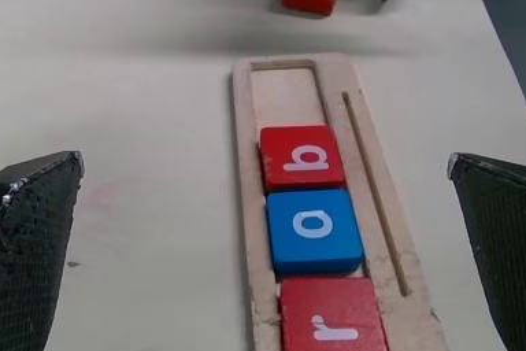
Were the blue block seen at (314,226) and the wooden tray seen at (302,89) placed side by side, the wider one would be the wooden tray.
the red block seen at (332,321) is the destination; in depth from the camera, the wooden tray seen at (302,89) goes closer
Toward the wooden tray seen at (302,89), the blue block seen at (314,226) must move in the image in this vertical direction: up.
The way the red block seen at (332,321) must go, vertically in the frame, to land at the wooden tray seen at (302,89) is up.
